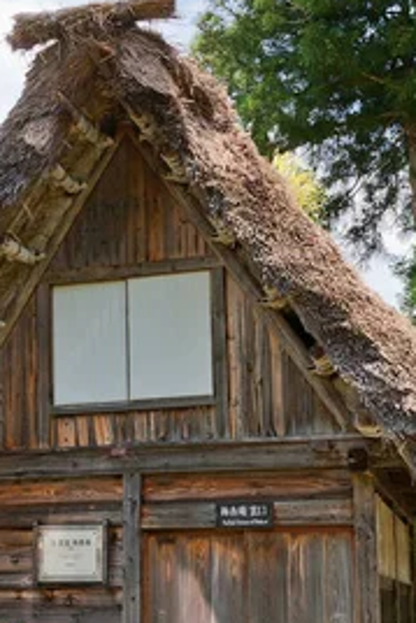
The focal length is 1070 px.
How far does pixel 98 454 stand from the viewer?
1025 cm

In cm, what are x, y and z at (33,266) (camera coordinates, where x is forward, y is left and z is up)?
(1091, 177, 45)

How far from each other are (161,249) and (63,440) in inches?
82.7

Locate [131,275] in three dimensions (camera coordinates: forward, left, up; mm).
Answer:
(10622, 758, 348)

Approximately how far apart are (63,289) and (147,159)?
1.53 metres

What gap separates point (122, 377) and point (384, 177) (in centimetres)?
1250

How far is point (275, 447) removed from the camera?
381 inches

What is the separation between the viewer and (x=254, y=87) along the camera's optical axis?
1996cm

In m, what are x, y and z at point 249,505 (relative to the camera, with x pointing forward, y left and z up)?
(9.69, -0.38, -1.77)

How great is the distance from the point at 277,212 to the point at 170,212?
1.44 meters

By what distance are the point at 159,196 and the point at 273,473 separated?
2.99m

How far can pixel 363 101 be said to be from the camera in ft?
66.3

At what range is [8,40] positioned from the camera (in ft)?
34.2

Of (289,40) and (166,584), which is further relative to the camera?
(289,40)

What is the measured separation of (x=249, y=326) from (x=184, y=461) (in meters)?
1.40

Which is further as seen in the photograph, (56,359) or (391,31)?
(391,31)

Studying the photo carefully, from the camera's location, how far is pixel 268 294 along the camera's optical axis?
32.3ft

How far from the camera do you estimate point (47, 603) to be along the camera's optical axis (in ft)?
33.4

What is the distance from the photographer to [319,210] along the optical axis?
71.4 feet

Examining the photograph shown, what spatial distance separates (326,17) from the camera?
63.3 feet

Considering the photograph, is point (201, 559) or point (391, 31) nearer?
point (201, 559)
